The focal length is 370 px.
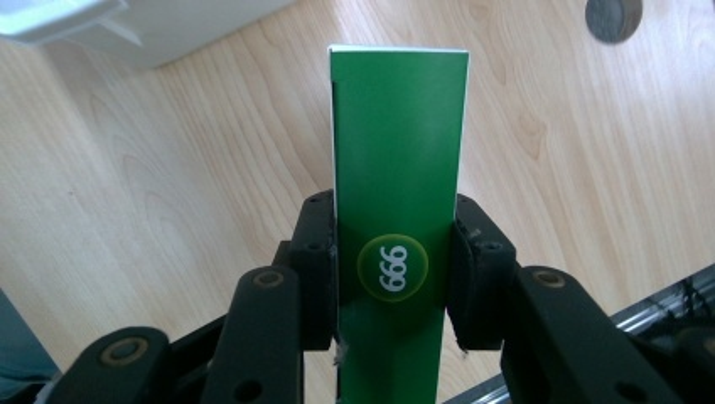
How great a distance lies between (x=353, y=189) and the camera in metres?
0.085

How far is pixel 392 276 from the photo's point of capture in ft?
0.298

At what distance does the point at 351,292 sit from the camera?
92 mm

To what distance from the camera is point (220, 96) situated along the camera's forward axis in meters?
0.263

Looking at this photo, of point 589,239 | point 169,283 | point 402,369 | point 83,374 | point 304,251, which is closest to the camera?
point 83,374

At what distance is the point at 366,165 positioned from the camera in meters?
0.084

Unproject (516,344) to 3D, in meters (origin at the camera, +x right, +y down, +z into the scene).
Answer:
(0.031, 0.028, 0.072)

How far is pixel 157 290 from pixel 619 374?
0.300m

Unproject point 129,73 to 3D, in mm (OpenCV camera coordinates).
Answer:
(-158, -89, 253)

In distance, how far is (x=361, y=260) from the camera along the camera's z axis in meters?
0.090

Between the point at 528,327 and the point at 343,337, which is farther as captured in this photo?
the point at 343,337

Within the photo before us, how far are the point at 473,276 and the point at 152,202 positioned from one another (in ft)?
0.851

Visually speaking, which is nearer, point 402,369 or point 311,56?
point 402,369

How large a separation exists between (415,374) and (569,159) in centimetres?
27.3

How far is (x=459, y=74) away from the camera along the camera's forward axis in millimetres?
78

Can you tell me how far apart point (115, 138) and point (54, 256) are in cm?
9.9

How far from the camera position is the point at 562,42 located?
0.945ft

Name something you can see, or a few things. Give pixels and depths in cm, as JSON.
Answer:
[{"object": "white bin", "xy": [127, 29], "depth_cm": 17.1}, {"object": "green box", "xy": [397, 169], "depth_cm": 8.4}]
